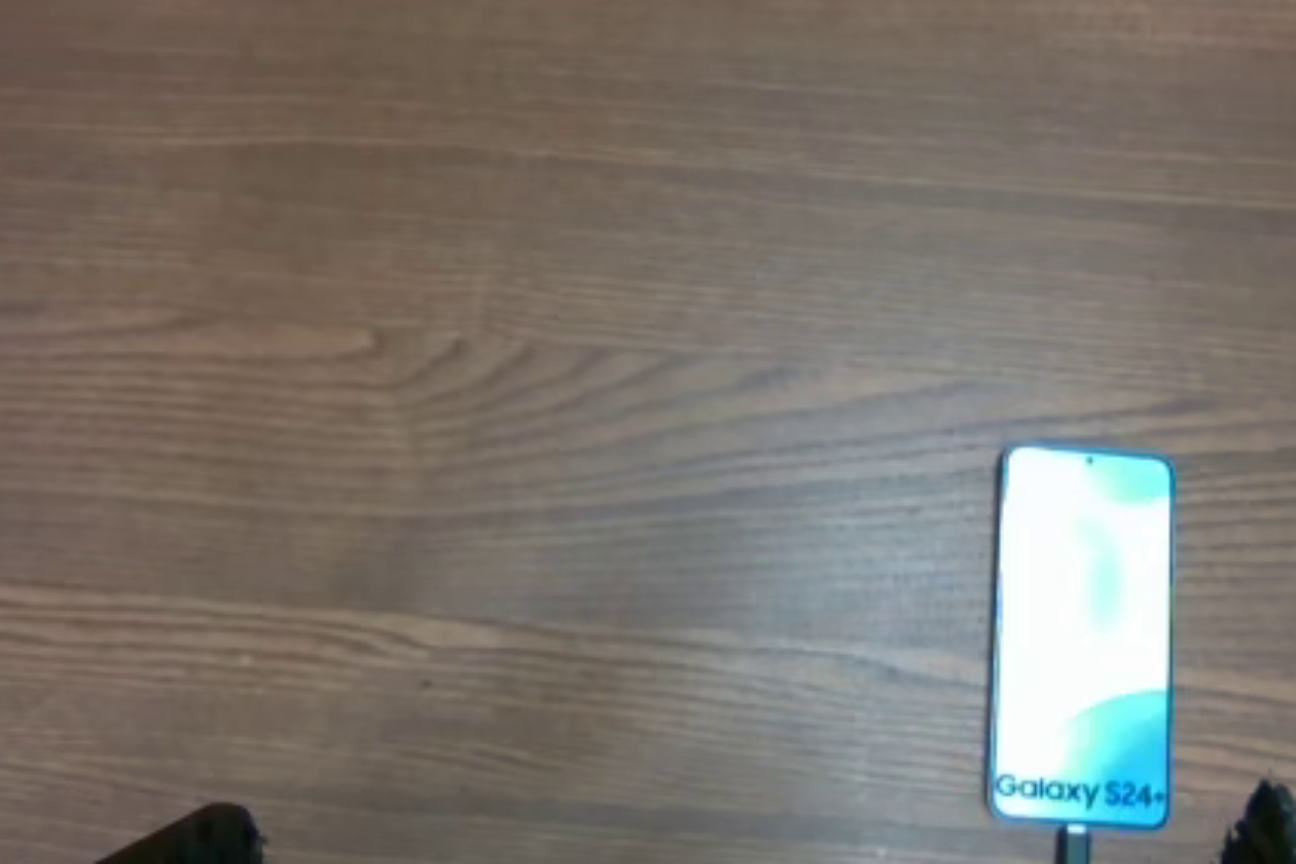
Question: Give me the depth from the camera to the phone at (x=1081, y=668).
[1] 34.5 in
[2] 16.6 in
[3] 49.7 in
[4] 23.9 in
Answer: 2

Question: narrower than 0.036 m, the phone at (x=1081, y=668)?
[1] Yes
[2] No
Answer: 2

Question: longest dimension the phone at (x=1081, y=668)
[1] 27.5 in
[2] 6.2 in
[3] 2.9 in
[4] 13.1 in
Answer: 2

